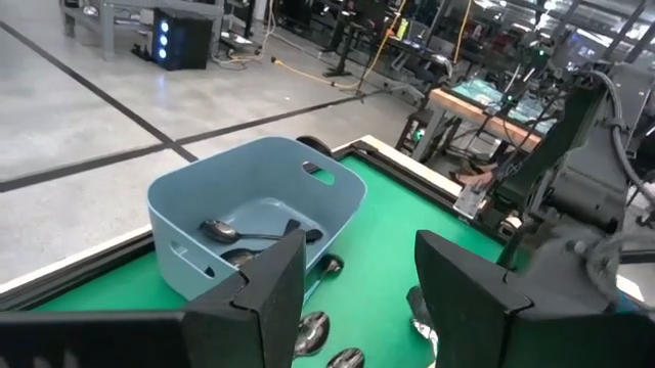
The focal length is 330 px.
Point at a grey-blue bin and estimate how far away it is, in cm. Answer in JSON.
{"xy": [249, 187], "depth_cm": 53.2}
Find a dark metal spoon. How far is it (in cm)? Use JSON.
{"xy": [314, 322], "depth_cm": 38.8}
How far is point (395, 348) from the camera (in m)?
0.42
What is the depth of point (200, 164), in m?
0.40
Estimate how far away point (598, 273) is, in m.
0.24
